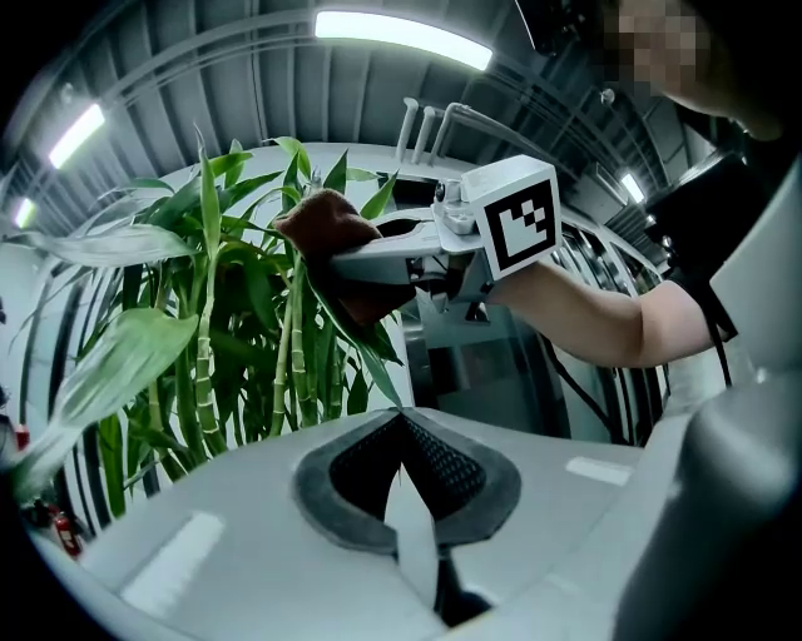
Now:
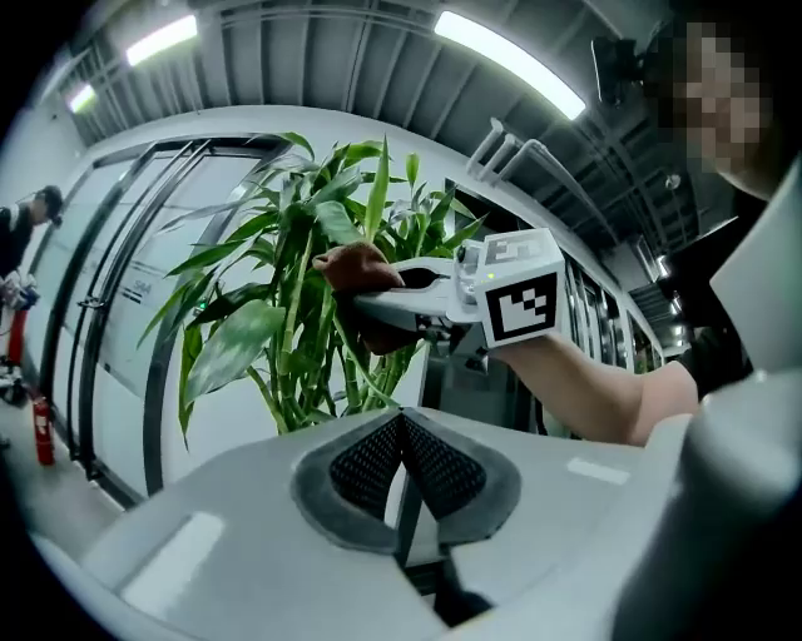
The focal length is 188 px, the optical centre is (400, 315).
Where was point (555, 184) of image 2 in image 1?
[494, 142]
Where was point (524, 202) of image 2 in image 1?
[469, 170]
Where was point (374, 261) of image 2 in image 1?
moved
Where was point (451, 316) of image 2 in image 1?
moved
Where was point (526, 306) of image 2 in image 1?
moved
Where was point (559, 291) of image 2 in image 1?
moved
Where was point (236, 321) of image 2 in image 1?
moved
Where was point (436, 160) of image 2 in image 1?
[364, 160]
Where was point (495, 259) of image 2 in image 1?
moved
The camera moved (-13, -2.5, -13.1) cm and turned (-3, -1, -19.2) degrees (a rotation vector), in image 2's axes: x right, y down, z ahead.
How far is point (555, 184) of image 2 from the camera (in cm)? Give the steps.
Match in image 1: (494, 142)
Lens distortion: too large to triangulate
Estimated depth ≈ 147.7 cm
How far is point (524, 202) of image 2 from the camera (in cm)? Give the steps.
Match in image 1: (469, 170)
Lens distortion: too large to triangulate
Estimated depth ≈ 158.4 cm
